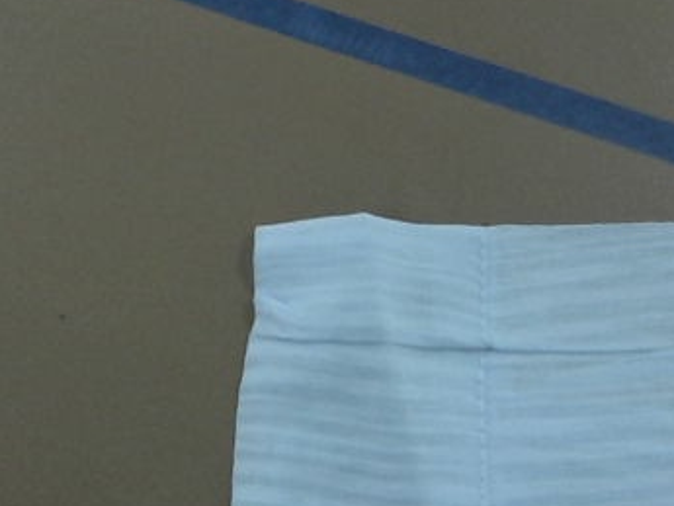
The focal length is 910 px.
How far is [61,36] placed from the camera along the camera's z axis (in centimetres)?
19.5

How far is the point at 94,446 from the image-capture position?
169mm

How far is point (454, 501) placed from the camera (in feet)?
0.57

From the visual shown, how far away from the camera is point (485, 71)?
20.6 centimetres

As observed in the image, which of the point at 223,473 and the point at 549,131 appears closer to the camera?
the point at 223,473

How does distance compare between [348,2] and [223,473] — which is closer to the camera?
[223,473]

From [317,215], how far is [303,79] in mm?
32

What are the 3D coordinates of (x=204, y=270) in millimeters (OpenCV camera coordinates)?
(-27, 4, 183)

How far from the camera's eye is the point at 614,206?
0.20m

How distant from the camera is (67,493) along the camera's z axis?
16.6cm

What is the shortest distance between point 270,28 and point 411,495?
0.10 meters

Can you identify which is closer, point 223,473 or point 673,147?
point 223,473

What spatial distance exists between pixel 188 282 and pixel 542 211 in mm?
76

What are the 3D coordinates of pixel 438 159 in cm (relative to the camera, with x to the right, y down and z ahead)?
(2.2, -2.0, 19.8)

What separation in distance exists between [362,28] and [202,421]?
9.4 cm

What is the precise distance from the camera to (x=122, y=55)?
195 millimetres

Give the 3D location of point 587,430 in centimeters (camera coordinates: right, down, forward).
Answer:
(4.8, 3.4, 18.2)

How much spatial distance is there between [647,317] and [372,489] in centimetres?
6.7

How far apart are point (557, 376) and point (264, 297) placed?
0.06 m

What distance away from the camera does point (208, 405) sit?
175 mm

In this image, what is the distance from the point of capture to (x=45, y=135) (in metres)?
0.19
